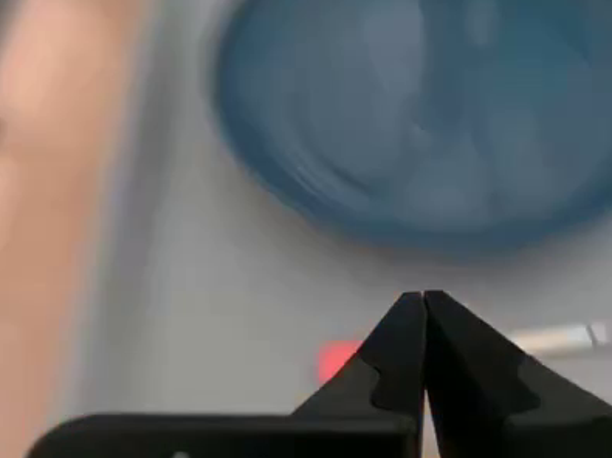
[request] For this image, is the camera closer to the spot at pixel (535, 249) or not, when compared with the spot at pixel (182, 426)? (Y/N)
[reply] N
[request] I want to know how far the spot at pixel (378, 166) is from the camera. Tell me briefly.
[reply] The spot at pixel (378, 166) lies at roughly 24 centimetres from the camera.
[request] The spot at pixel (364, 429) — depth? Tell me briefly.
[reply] The depth of the spot at pixel (364, 429) is 3 centimetres.
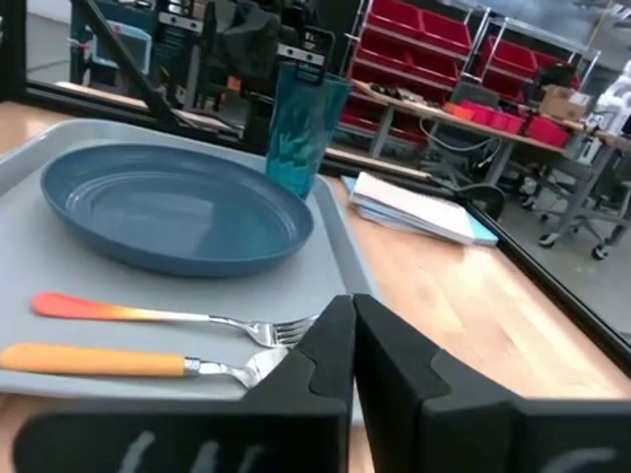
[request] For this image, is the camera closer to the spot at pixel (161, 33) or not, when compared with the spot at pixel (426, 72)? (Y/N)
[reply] Y
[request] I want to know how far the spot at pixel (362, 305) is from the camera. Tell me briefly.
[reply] The spot at pixel (362, 305) lies at roughly 10 centimetres from the camera.
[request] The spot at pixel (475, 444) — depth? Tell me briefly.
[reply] The depth of the spot at pixel (475, 444) is 4 centimetres.
